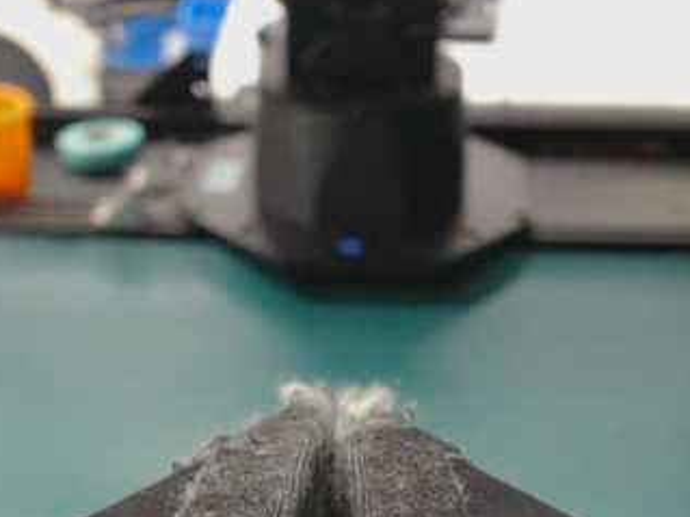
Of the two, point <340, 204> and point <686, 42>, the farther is point <686, 42>.
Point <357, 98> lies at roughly 69.0 centimeters from the camera.
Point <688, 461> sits 62.7 centimeters from the camera.
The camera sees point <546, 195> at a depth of 84.2 centimeters.
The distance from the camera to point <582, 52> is 113.0 centimeters.
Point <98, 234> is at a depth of 80.1 centimeters.
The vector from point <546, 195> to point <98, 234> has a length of 26.4 centimeters.
